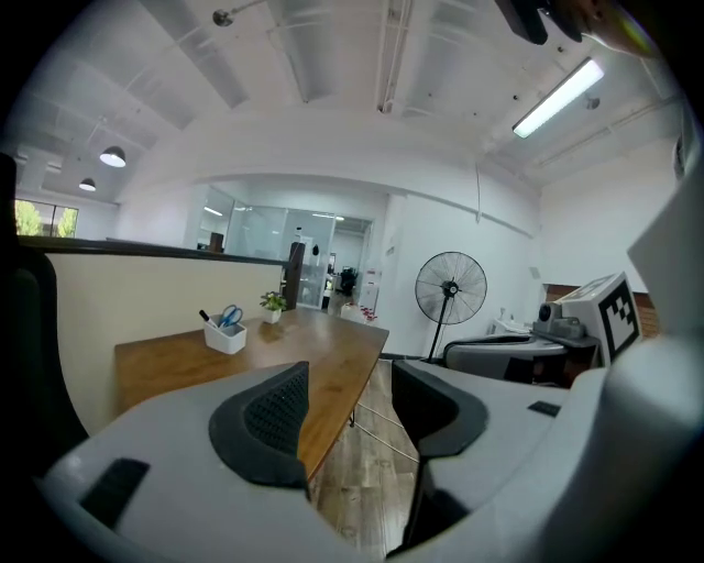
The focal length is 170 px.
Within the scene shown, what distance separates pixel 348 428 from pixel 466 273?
5.747 ft

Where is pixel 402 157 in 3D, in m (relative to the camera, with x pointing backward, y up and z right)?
(-1.795, 1.575, 0.634)

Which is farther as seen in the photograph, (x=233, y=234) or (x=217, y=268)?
(x=233, y=234)

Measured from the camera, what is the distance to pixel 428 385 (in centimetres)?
7.4

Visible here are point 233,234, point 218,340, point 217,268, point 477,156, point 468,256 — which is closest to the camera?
point 218,340

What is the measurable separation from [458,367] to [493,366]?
1.21 inches

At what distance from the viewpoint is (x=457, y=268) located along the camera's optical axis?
5.274ft

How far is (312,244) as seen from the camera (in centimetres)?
381.1

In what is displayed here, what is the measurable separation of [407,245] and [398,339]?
116.1 cm

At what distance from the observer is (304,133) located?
1787 mm

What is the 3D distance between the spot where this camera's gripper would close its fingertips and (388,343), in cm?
206.6

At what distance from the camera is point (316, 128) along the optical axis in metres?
1.779

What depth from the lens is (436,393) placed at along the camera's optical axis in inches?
2.64

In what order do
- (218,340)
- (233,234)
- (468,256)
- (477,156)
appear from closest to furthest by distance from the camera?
(218,340)
(468,256)
(477,156)
(233,234)

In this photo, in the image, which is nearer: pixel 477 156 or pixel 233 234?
pixel 477 156

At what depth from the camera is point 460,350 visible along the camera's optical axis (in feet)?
0.404

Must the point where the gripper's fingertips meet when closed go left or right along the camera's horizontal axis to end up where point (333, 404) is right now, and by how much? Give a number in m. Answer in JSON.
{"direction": "left", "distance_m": 0.051}

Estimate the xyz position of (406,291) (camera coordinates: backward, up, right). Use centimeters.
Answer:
(-193.4, -14.0, 64.7)

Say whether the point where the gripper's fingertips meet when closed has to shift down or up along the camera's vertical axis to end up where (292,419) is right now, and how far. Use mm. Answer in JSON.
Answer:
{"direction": "down", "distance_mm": 31}

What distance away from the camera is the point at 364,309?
95.48 inches

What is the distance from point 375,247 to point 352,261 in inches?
57.06

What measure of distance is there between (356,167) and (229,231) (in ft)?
11.003

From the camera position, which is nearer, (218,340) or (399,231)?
(218,340)

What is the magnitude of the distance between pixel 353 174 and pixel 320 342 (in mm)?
1948

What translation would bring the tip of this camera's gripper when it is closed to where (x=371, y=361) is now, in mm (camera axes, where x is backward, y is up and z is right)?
(-446, -237, 59)

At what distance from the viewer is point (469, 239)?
1869 mm

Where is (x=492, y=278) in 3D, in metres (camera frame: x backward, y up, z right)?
(-1.867, 0.022, 1.901)
